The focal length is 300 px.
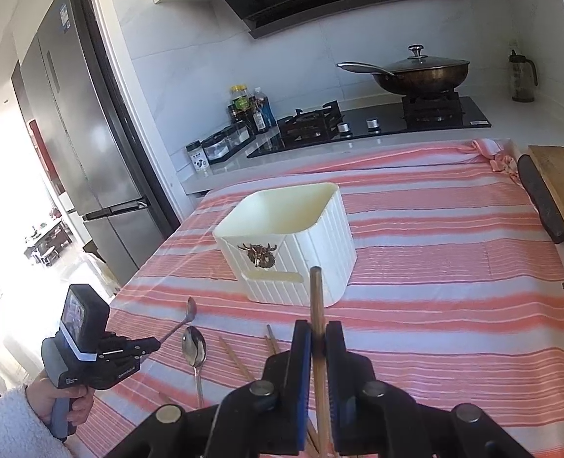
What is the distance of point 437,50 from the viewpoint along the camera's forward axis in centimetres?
91.5

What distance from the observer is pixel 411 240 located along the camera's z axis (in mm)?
443

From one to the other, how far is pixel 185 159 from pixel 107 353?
2.882ft

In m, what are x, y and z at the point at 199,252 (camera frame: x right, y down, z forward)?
(-0.184, 0.051, 0.657)

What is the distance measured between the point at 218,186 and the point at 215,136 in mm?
250

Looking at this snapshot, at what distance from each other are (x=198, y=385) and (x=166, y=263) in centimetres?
38.4

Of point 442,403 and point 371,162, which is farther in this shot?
point 371,162

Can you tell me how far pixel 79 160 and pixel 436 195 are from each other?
1488 mm

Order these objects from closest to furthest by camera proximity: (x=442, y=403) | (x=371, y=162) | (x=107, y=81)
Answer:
(x=442, y=403) < (x=371, y=162) < (x=107, y=81)

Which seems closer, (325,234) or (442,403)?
(442,403)

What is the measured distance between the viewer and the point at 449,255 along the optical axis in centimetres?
38.0

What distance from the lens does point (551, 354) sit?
7.54 inches

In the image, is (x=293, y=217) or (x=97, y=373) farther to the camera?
(x=293, y=217)

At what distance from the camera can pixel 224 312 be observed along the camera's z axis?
1.499 feet

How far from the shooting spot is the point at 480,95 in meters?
0.900

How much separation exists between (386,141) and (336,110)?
0.420m

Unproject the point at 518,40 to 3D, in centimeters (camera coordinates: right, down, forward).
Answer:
(84.9, -74.1, 70.5)

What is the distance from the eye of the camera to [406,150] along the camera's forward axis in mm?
640

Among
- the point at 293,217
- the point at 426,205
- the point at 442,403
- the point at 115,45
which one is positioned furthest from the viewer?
the point at 115,45

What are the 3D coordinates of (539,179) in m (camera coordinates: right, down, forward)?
(0.411, -0.089, 0.354)

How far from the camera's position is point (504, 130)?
564mm

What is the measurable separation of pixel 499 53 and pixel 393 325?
1145mm

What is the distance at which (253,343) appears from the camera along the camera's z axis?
1.255ft
